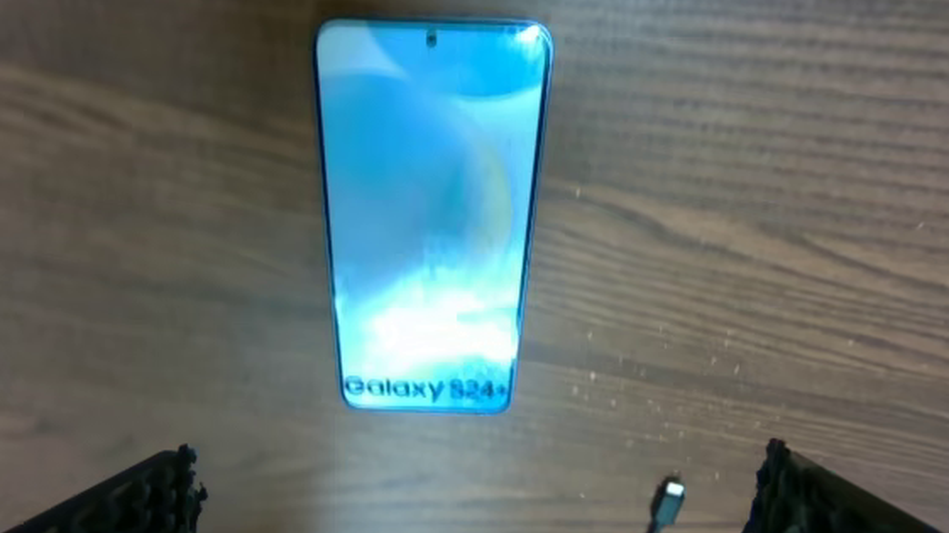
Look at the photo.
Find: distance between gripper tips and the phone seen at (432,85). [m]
Roughly 0.126 meters
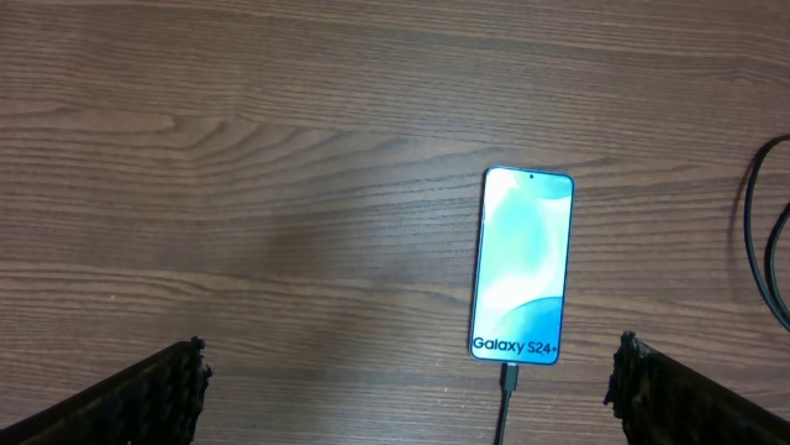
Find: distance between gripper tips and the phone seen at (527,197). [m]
Roughly 0.264 meters
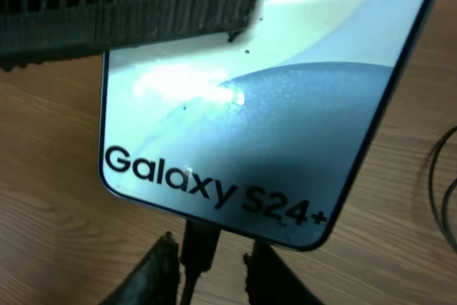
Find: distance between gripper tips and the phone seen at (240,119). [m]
Roughly 0.049 meters
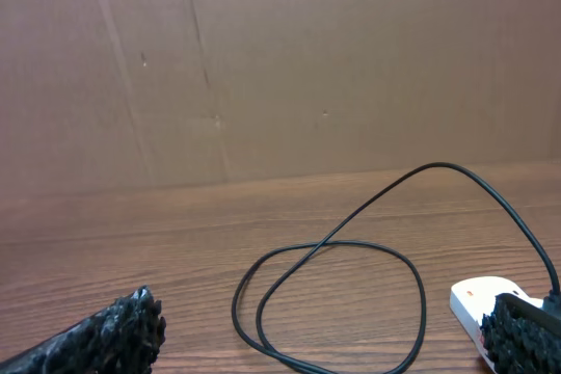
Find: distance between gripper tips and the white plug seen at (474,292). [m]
Roughly 0.255 meters
